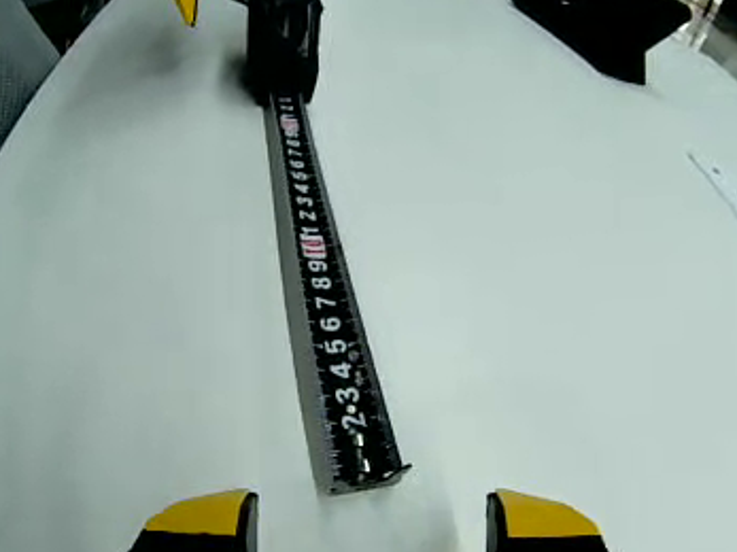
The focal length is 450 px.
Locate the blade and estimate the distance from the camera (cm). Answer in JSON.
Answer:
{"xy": [321, 294], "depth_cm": 18.2}

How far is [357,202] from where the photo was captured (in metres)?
0.23

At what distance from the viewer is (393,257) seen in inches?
8.25

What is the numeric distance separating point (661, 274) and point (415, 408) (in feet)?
0.59

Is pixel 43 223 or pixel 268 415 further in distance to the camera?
pixel 43 223

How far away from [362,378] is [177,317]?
0.267ft

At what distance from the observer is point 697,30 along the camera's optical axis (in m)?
3.35

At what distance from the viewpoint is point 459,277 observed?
208 mm

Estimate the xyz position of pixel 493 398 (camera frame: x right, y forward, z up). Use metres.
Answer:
(0.051, 0.174, -0.050)

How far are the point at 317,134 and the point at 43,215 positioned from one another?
0.552 ft

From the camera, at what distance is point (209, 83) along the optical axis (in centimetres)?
29.0

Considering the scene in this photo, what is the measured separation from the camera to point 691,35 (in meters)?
3.32

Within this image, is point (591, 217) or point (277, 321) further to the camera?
point (591, 217)

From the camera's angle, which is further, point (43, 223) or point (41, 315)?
point (43, 223)

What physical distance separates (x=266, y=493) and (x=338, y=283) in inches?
3.50

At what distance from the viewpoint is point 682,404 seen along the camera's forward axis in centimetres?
18.0

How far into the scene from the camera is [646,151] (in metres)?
0.32

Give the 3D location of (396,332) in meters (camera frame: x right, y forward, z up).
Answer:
(0.011, 0.186, -0.023)
